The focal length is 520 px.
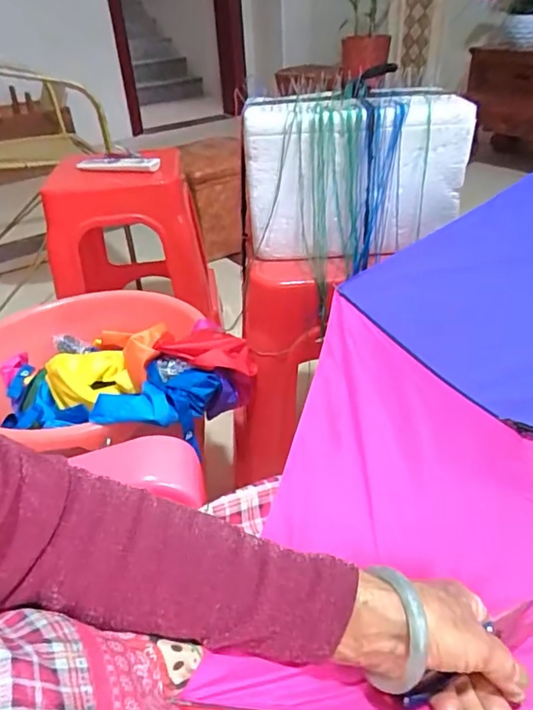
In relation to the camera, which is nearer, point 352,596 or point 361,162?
point 352,596

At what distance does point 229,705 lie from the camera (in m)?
0.30

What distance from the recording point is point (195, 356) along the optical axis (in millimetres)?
665

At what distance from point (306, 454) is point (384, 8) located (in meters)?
2.54

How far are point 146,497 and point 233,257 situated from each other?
1.46 metres

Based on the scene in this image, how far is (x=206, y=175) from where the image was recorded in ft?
5.12

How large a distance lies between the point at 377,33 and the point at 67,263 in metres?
2.08

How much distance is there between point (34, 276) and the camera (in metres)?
1.72

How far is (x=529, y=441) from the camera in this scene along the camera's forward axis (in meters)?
0.47

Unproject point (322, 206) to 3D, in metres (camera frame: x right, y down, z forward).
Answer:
(0.069, -0.181, 0.634)

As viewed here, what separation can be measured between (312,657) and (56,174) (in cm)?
134.3

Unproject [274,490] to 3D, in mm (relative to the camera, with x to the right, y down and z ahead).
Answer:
(6, 108, 411)

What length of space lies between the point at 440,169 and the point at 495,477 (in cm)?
38.4

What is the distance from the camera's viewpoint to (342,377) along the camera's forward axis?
0.45 meters

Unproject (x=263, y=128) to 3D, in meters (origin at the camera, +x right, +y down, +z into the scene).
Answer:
(-0.003, -0.271, 0.619)

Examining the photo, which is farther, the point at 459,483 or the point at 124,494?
the point at 459,483

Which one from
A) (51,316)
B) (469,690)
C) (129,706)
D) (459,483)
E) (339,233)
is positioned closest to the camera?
(129,706)

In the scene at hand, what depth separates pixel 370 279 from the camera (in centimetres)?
52.3

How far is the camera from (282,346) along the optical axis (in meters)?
0.70

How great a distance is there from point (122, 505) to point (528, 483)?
337 millimetres

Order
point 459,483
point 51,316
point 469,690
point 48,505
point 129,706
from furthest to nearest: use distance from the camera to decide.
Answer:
point 51,316
point 459,483
point 469,690
point 48,505
point 129,706

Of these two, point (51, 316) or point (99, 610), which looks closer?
point (99, 610)

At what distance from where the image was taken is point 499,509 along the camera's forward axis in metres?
0.43
